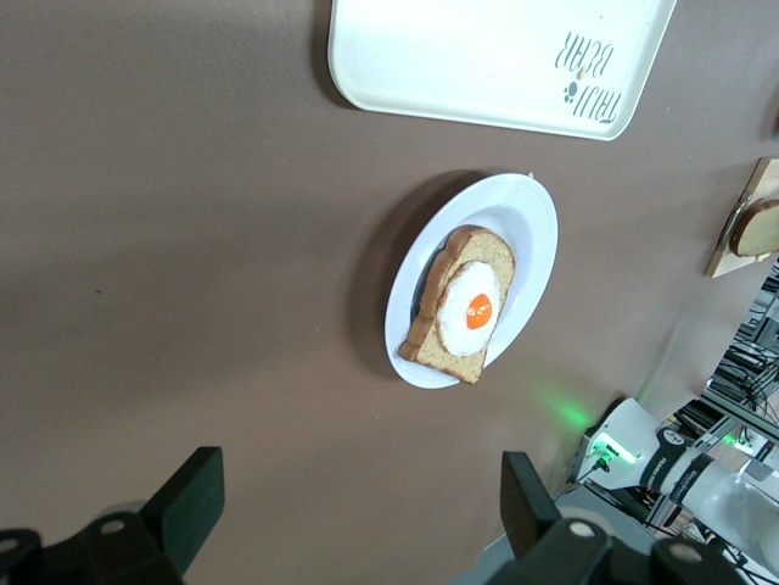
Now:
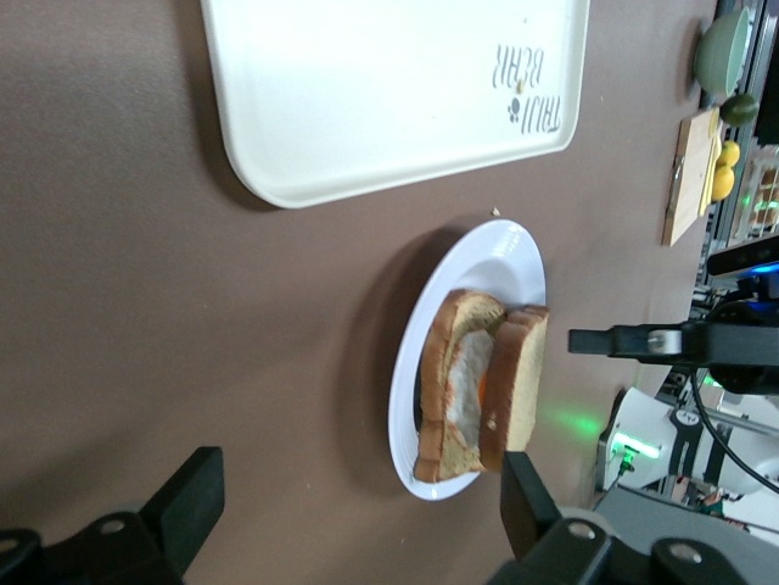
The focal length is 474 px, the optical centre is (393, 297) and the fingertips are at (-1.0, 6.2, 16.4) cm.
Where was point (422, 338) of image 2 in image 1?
[433, 247]
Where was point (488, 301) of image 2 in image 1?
[500, 244]
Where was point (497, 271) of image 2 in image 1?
[516, 223]
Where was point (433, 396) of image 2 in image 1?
[431, 298]
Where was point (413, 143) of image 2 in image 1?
[470, 91]
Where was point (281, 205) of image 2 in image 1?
[355, 104]
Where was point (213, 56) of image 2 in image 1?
out of view
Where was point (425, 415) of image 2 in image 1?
[421, 311]
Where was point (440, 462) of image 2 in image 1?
[420, 347]
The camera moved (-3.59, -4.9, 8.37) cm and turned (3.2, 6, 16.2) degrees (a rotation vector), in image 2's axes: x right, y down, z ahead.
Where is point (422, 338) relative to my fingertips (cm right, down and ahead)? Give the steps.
In image 1: (433, 247)
Lens distortion: small
Without the rotation = (433, 247) rotated by (-3.2, -6, -16.2) degrees = (372, 271)
Shift in y = 271 - 338 = -67 px
Pixels from centre = 271 - 297 = -26 px
Depth = (focal length * move down - pixels from centre * move ahead) / shift = (474 * (-4.9) - (-26) * 8.37) / (-67) = (-2322.6 - (-217.62)) / (-67) = -2104.98 / (-67) = 31.4 cm
Right of the camera = (x - centre x) * depth / focal length = (422 - 393) * 31.4 / 474 = 1.9 cm
Down from the camera = (y - centre y) * depth / focal length = (338 - 297) * 31.4 / 474 = 2.7 cm
Offset = (right, down, depth) - fingertips = (1.9, 2.7, 31.4) - (-1.0, 6.2, 16.4) = (2.9, -3.5, 15.0) cm
Between the fingers? no
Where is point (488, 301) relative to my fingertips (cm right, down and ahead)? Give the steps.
In image 1: (500, 244)
Lens distortion: small
Without the rotation = (500, 244) rotated by (-3.2, -6, -16.2) degrees = (434, 251)
Shift in x = 434 - 488 = -54 px
Pixels from centre = 434 - 393 = 41 px
Depth = (focal length * move right - pixels from centre * move ahead) / shift = (474 * (-3.59) - 41 * 8.37) / (-54) = (-1701.66 - 343.17) / (-54) = -2044.83 / (-54) = 37.9 cm
Right of the camera = (x - centre x) * depth / focal length = (488 - 393) * 37.9 / 474 = 7.6 cm
Down from the camera = (y - centre y) * depth / focal length = (301 - 297) * 37.9 / 474 = 0.3 cm
Offset = (right, down, depth) - fingertips = (7.6, 0.3, 37.9) - (-1.0, 6.2, 16.4) = (8.6, -5.9, 21.5) cm
Between the fingers? no
